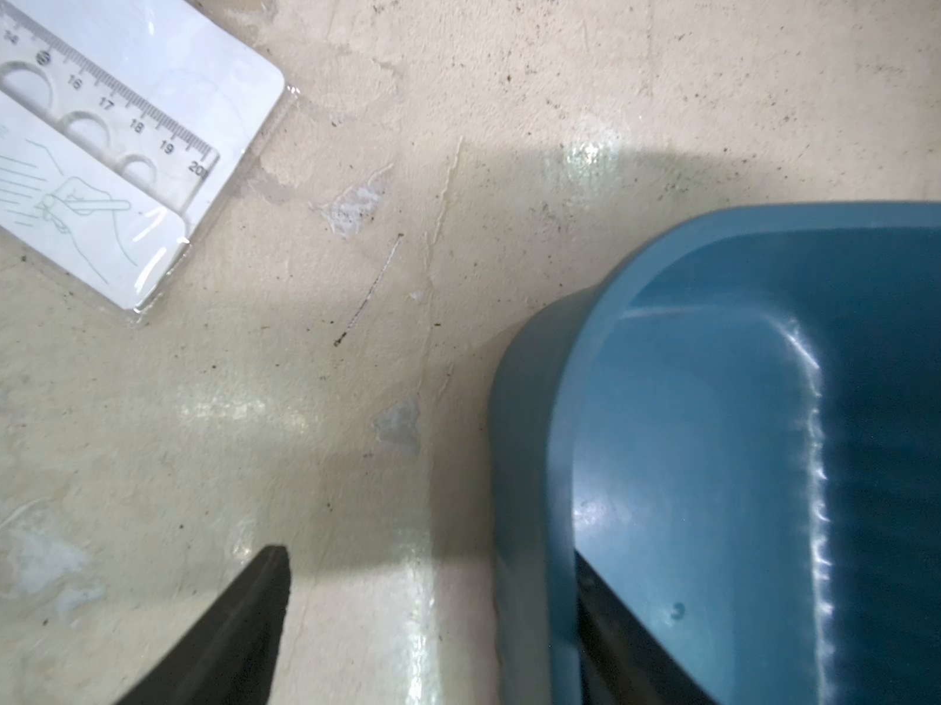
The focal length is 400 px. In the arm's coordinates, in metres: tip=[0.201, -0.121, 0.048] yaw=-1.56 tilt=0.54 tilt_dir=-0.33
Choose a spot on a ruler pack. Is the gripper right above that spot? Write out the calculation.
Ruler pack: pixel (81, 113)
Spot straight below the gripper: (407, 511)
Offset right in the image: about -0.091 m
Offset up in the image: about 0.111 m
Image right, in the arm's axes = (cos(yaw), sin(yaw)) = (cos(-1.56), sin(-1.56)) = (0.011, -1.000)
Image up, in the arm's axes = (-sin(yaw), cos(yaw)) = (1.000, 0.011)
Move = offset right * image right + offset up * image up = -0.091 * (0.011, -1.000) + 0.111 * (1.000, 0.011) = (0.110, 0.092) m
New position = tip + move = (0.201, -0.121) + (0.110, 0.092) = (0.311, -0.029) m
Length of the move = sqrt(0.110^2 + 0.092^2) = 0.143 m
Lined up (within 0.02 m)? 0.143 >= 0.02, so no
